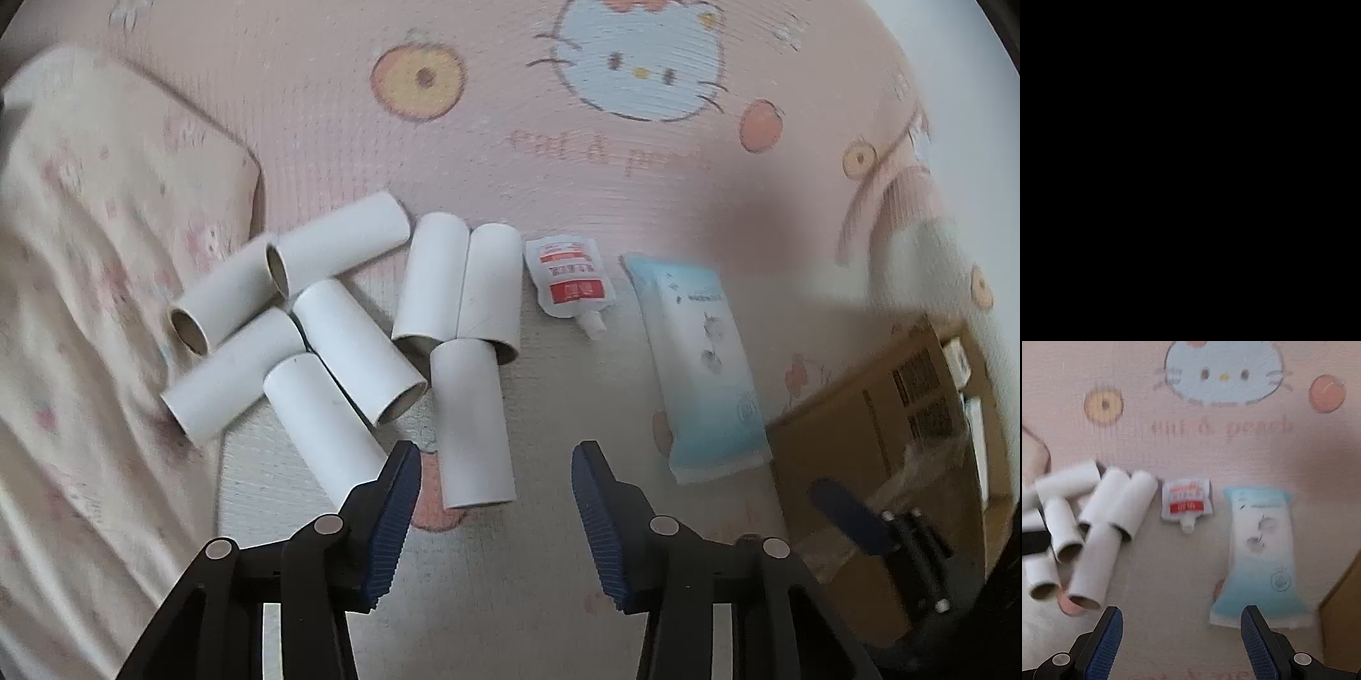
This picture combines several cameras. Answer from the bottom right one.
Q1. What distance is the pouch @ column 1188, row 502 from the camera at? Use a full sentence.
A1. The camera is separated from the pouch @ column 1188, row 502 by 35.9 centimeters.

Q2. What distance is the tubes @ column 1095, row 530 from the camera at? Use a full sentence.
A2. The camera is separated from the tubes @ column 1095, row 530 by 30.5 centimeters.

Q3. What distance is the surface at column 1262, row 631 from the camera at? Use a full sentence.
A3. The camera is separated from the surface at column 1262, row 631 by 8.5 centimeters.

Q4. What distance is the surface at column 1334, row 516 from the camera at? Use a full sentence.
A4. The camera is separated from the surface at column 1334, row 516 by 34.2 centimeters.

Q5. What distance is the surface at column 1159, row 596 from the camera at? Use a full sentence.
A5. The camera is separated from the surface at column 1159, row 596 by 26.7 centimeters.

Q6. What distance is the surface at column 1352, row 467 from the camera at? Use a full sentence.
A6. The camera is separated from the surface at column 1352, row 467 by 34.9 centimeters.

